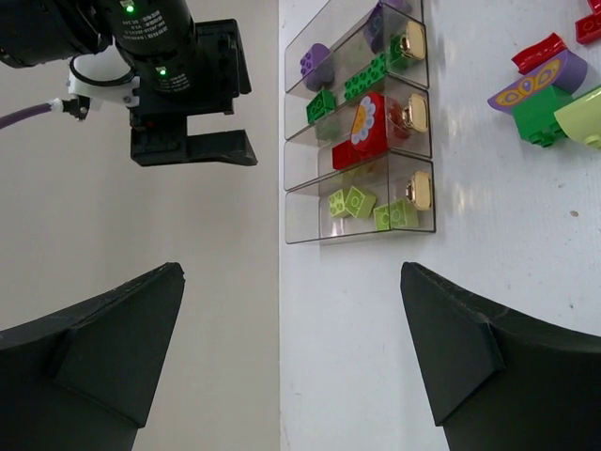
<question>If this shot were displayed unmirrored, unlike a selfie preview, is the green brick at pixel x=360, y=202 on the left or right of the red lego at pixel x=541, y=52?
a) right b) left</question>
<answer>b</answer>
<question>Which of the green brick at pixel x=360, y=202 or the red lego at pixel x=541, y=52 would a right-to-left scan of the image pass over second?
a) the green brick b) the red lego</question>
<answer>a</answer>
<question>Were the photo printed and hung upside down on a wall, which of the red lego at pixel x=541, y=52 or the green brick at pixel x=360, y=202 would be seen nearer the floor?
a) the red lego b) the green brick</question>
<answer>a</answer>
